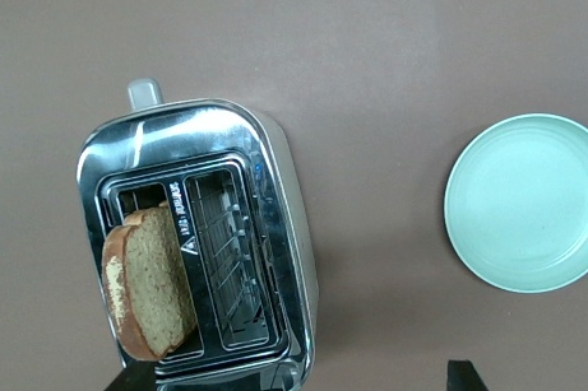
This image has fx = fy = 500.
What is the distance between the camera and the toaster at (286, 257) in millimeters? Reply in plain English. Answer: Estimated at 380 millimeters.
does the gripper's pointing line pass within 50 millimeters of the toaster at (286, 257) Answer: Yep.
